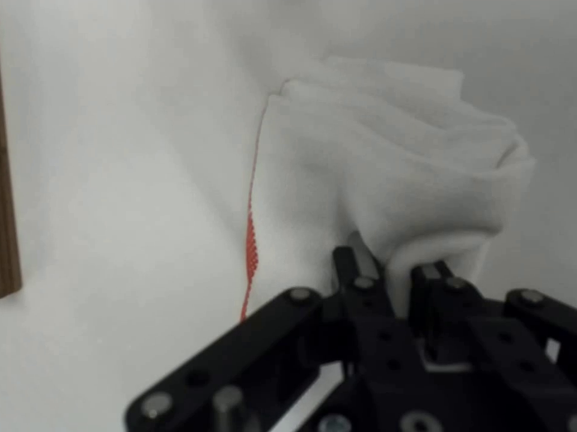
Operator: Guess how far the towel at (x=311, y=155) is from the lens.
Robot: 17.1 cm
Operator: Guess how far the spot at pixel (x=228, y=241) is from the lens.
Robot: 20.4 cm
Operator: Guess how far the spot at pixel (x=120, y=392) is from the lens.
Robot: 24.4 cm
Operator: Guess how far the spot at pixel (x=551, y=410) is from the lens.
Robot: 7.4 cm
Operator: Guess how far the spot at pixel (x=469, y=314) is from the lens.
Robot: 11.5 cm
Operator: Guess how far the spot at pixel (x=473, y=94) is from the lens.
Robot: 16.3 cm
